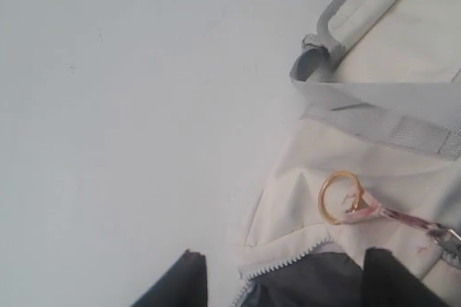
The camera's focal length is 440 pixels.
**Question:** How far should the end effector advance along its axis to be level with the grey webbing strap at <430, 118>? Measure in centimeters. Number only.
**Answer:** 15.0

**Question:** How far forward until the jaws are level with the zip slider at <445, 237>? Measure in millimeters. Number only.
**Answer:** 91

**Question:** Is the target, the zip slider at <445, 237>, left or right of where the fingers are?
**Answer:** right

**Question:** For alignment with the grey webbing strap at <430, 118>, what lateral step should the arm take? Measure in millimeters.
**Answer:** 87 to the right

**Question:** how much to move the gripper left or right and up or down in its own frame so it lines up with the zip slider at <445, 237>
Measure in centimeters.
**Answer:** 8.0 to the right and 4.1 down

